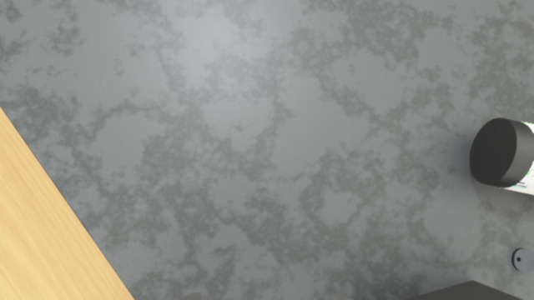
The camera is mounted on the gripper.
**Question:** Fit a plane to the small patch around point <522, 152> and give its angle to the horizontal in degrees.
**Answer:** 8

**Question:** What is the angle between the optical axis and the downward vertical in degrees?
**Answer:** 8

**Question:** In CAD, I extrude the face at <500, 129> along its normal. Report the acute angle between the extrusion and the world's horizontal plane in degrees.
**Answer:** 0

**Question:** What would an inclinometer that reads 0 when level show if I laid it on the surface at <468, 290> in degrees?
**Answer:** 90

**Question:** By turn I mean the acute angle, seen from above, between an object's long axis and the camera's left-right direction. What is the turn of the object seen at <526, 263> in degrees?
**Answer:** 0

